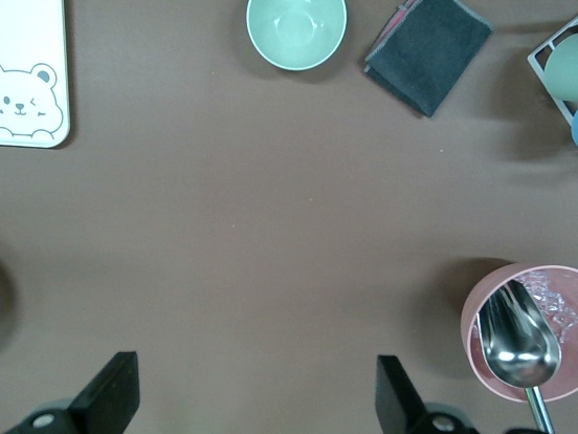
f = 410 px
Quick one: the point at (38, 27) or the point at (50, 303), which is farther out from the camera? point at (50, 303)
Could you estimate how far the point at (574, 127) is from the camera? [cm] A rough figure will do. 51
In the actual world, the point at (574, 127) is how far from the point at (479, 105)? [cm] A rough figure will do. 12
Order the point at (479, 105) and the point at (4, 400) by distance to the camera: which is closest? point at (479, 105)
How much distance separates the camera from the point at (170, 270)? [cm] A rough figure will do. 60
